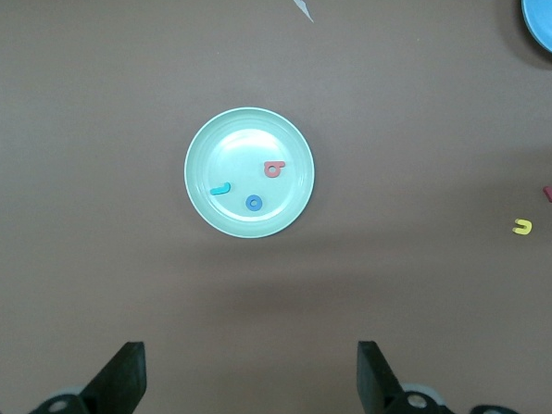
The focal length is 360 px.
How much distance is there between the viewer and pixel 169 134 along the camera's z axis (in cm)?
56.3

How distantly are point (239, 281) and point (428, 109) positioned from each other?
1.323 ft

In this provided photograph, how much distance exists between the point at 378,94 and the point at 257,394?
1.768 ft

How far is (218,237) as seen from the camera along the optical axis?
1.912 feet

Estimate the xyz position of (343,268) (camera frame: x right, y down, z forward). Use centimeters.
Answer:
(11.0, 10.0, 58.7)

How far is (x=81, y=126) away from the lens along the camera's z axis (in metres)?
0.562

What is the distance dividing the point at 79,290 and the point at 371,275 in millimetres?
490

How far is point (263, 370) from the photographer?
0.612 metres

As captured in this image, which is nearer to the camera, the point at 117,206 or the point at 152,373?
the point at 117,206

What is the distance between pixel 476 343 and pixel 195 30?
2.234 feet

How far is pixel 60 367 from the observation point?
24.28 inches

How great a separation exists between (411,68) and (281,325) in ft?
1.505

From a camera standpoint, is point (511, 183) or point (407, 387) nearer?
point (511, 183)

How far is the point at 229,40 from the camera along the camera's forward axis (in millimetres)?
543

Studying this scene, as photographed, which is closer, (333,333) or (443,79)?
(443,79)

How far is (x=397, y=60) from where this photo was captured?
54.4 centimetres

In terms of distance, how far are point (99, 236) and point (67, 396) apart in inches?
20.81

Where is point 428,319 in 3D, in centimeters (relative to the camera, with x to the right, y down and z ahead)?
(25.6, 19.0, 59.6)

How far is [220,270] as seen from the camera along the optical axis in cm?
59.0

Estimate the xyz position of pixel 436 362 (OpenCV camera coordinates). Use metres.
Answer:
(0.275, 0.267, 0.606)

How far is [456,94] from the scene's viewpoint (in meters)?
0.549
